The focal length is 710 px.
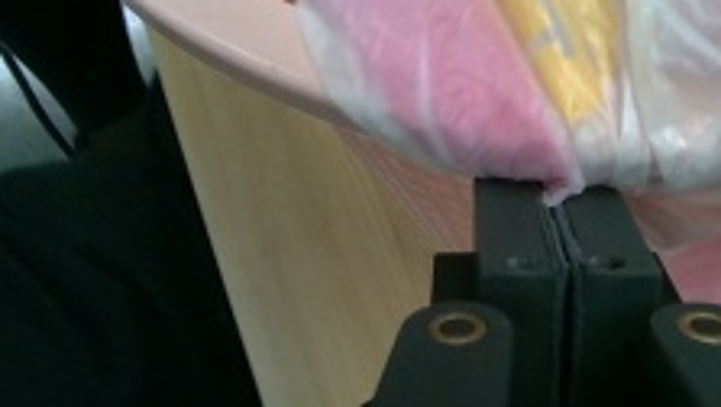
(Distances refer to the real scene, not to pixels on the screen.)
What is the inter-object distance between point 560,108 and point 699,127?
19 millimetres

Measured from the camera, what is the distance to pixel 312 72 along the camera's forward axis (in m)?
0.103

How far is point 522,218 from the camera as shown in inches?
3.42

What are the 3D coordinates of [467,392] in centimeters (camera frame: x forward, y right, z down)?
(6.2, 1.0, 1.7)

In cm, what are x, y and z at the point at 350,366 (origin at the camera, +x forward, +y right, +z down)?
(33.9, -0.3, 7.7)

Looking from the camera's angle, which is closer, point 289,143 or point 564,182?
point 564,182

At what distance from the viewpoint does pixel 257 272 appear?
0.374 meters

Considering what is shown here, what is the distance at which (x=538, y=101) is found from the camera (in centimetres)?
9.2

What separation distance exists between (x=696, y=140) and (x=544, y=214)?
0.023m

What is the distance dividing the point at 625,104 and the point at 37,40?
52.7 centimetres

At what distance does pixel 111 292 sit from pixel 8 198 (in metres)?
0.126

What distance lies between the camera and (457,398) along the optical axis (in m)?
0.062

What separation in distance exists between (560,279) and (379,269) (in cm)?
28.1

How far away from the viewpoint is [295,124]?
16.13 inches

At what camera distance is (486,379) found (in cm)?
6.4

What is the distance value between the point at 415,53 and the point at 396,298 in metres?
0.259

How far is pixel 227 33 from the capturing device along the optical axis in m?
0.108

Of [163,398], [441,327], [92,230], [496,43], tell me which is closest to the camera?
[441,327]

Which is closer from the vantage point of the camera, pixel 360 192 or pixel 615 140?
pixel 615 140

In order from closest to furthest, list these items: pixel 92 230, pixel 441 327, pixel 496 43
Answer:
pixel 441 327 < pixel 496 43 < pixel 92 230

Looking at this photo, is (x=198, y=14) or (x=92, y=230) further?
(x=92, y=230)

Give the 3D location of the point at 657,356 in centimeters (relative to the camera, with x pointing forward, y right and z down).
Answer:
(6.7, 3.0, 1.5)

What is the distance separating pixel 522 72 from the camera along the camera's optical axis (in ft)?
0.310
